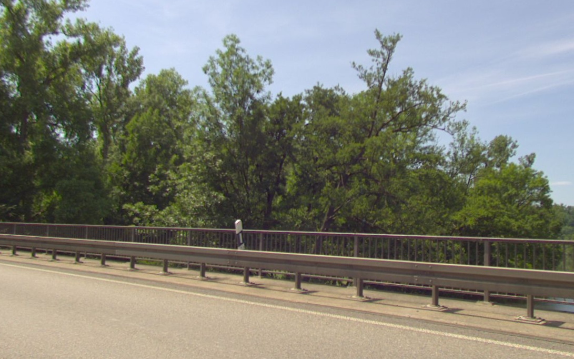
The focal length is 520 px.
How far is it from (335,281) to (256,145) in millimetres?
19727

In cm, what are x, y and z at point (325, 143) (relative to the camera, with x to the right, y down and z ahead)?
(257, -227, 3428)

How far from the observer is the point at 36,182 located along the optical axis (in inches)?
2193

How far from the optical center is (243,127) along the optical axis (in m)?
29.2

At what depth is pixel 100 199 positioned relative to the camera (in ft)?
201

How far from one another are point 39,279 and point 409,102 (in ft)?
68.4

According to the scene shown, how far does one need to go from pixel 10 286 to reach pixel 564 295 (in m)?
10.0

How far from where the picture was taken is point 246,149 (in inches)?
1128

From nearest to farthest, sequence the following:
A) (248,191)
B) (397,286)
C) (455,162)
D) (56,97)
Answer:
1. (397,286)
2. (248,191)
3. (455,162)
4. (56,97)

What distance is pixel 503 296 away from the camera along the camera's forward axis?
767cm

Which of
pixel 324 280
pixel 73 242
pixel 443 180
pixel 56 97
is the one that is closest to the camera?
pixel 324 280

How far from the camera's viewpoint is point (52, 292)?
32.5 feet

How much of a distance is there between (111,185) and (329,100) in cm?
4310

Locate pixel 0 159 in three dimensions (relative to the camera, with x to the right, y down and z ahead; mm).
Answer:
(-29825, -2007, 55129)

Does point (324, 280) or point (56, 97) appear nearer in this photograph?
point (324, 280)

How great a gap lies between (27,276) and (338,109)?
74.3 ft

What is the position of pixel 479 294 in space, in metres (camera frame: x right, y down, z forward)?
(2.96, 1.72, 7.97)

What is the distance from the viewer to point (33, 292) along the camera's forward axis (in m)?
9.69

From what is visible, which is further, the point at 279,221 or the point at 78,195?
the point at 78,195

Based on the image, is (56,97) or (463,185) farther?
(56,97)

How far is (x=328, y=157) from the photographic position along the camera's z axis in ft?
105

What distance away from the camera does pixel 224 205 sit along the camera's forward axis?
2826 cm

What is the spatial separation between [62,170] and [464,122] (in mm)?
42085
